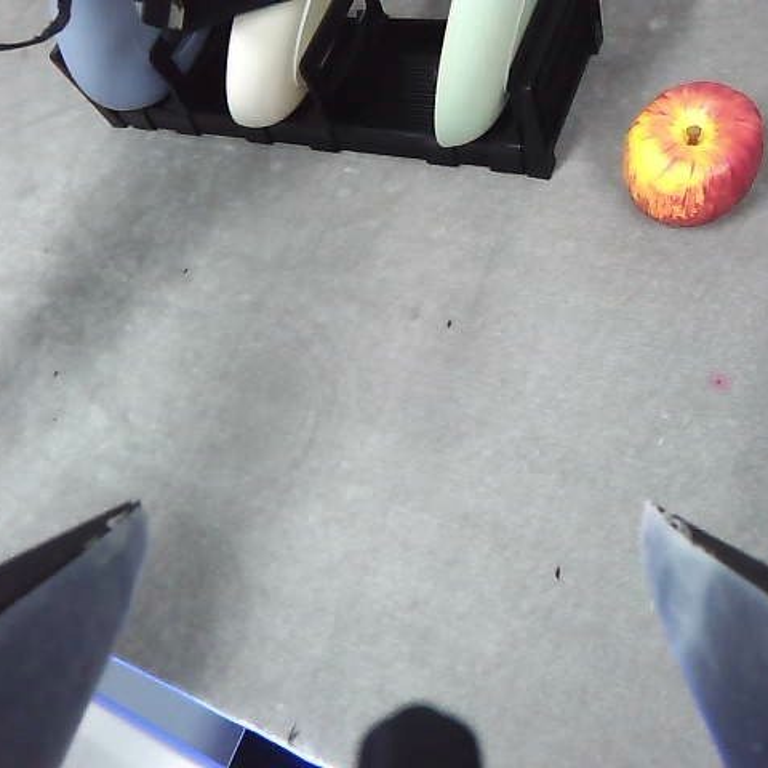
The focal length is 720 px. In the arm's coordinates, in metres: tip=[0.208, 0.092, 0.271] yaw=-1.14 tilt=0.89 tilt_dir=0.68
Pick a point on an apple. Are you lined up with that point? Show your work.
Apple: pixel (692, 152)
Where the gripper would land if it went straight down: (559, 674)
Gap right in the picture ≈ 0.097 m
Gap up in the picture ≈ 0.242 m
Picture right, in the arm's axes = (cos(yaw), sin(yaw)) = (cos(-1.14), sin(-1.14)) = (0.418, -0.909)
Picture up, in the arm's axes = (-sin(yaw), cos(yaw)) = (0.909, 0.418)
Move = gap right × picture right + gap up × picture up = 0.097 × (0.418, -0.909) + 0.242 × (0.909, 0.418) = (0.261, 0.013) m
Goal = tip + move = (0.208, 0.092) + (0.261, 0.013) = (0.469, 0.105) m
Distance to move = √(0.261² + 0.013²) = 0.261 m
Lined up (within 0.02 m)? 0.261 ≥ 0.02, so no
